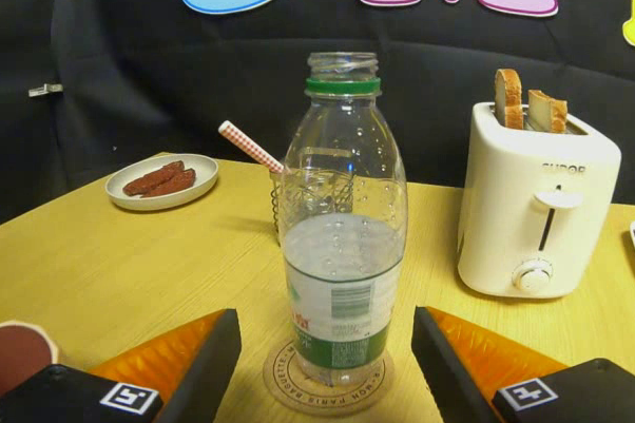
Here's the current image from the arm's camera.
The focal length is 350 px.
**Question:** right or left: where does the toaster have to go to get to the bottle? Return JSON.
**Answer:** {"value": "left"}

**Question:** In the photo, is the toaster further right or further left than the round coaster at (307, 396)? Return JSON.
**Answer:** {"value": "right"}

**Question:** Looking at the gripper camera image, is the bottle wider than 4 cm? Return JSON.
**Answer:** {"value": true}

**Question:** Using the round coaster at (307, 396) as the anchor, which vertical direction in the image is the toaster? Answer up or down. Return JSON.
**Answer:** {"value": "up"}

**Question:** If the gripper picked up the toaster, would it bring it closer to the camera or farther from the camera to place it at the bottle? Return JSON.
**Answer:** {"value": "closer"}

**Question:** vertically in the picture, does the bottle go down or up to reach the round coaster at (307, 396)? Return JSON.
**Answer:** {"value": "down"}

